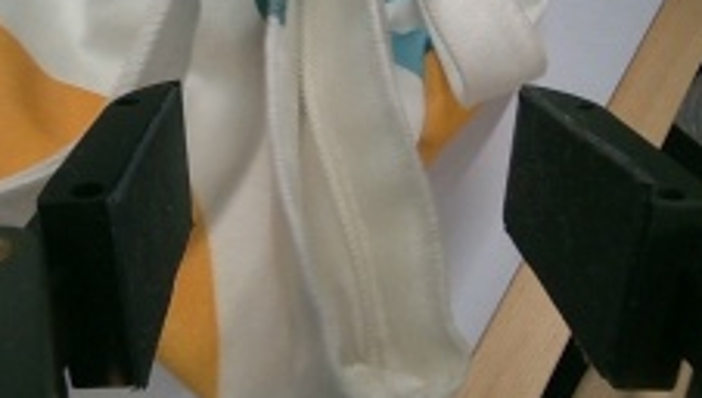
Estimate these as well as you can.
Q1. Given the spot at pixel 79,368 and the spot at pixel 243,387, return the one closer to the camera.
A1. the spot at pixel 79,368

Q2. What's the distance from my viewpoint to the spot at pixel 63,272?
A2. around 3.1 inches

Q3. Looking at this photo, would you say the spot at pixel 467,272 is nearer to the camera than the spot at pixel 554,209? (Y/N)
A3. N

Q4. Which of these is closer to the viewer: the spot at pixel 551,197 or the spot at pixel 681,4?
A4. the spot at pixel 551,197

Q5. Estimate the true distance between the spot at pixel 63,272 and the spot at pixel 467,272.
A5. around 7.2 inches

